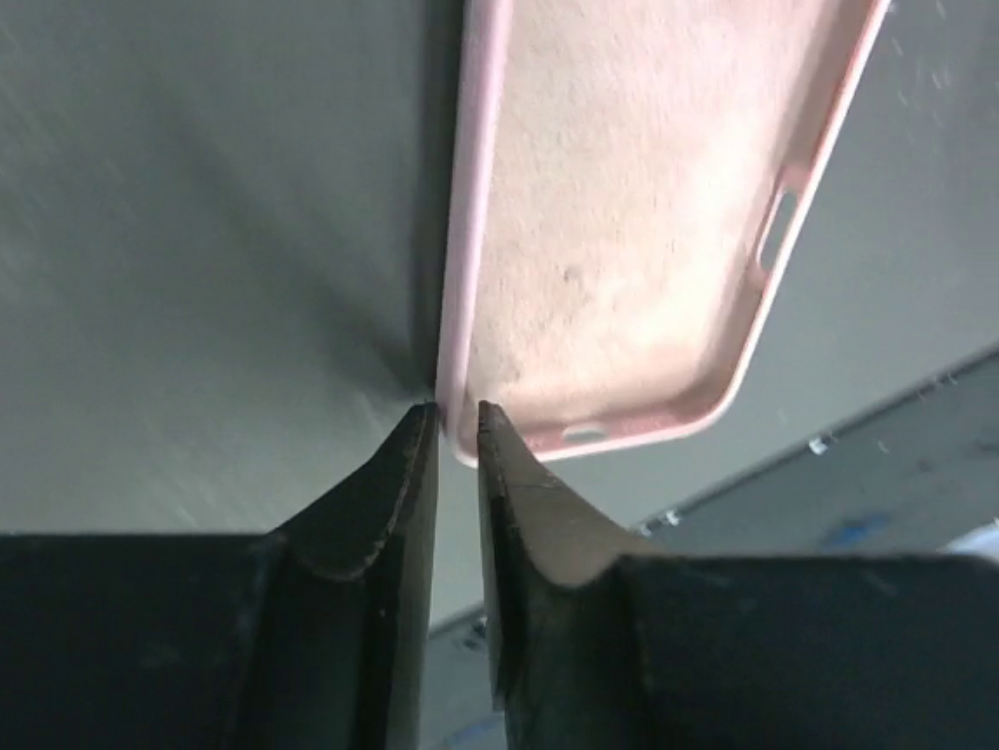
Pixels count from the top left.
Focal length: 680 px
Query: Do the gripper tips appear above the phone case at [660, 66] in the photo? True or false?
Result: false
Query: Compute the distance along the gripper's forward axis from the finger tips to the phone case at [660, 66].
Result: approx. 4 cm
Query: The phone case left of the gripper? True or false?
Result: false
